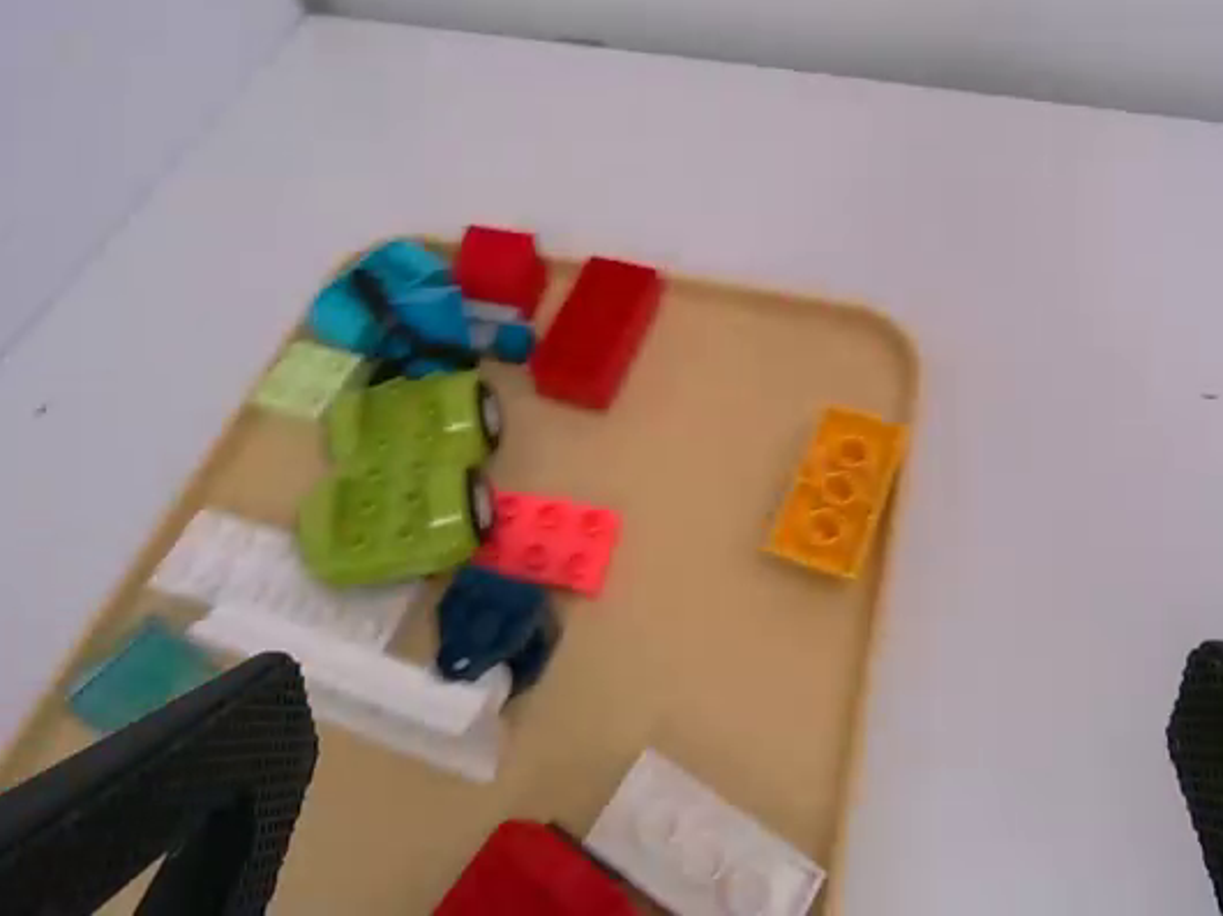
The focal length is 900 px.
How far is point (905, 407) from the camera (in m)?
0.365
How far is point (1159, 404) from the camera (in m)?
0.364
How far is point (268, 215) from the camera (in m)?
0.455
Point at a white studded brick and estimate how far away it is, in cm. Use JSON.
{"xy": [702, 843], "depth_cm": 26.3}
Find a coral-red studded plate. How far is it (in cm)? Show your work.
Location: (552, 538)
Edges: (492, 524), (610, 556)
Size in pixels = √((610 − 492)² + (556 − 524)²) = 122 px
Real size ≈ 4.5 cm
Distance = focal length × real size / size in pixels = 900 × 4.5 / 122 = 33.2 cm
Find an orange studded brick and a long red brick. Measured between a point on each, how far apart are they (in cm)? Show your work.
Orange studded brick: at (836, 492), depth ≈ 32.4 cm
Long red brick: at (598, 331), depth ≈ 36.9 cm
Gap across the image ≈ 11.0 cm
Depth gap = 36.9 − 32.4 = 4.5 cm
Distance = √(gap across the image² + depth gap²) = √(11.0² + 4.5²) = 11.9 cm
